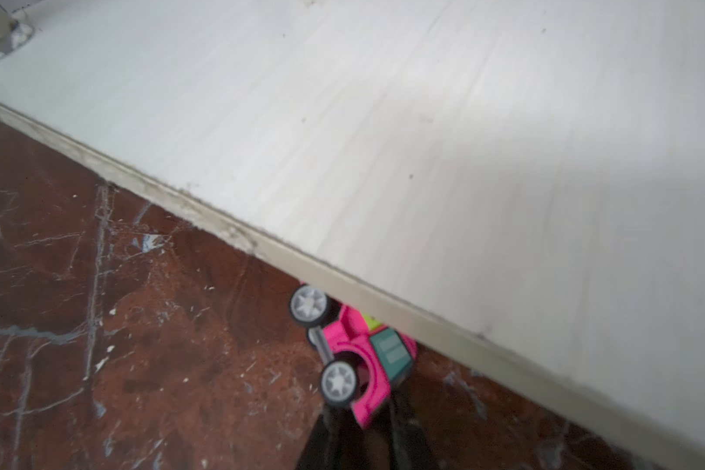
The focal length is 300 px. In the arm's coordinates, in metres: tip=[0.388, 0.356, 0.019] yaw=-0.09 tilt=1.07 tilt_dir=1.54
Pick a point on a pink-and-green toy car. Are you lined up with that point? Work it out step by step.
Pink-and-green toy car: at (368, 356)
Going straight down, the gripper lands at: (357, 406)
Offset right in the picture ≈ 0.005 m
Offset up in the picture ≈ 0.009 m
Picture right, in the arm's axes = (cos(yaw), sin(yaw)) = (cos(-0.09), sin(-0.09)) = (0.996, -0.090)
Picture up, in the arm's axes = (-sin(yaw), cos(yaw)) = (0.090, 0.996)
Move = offset right · picture right + offset up · picture up = 0.005 · (0.996, -0.090) + 0.009 · (0.090, 0.996) = (0.006, 0.009) m
Target = tip + move = (0.388, 0.356) + (0.006, 0.009) = (0.394, 0.365) m
Length of the move = √(0.006² + 0.009²) = 0.011 m
Lined up (within 0.02 m)? 0.011 < 0.02, so yes
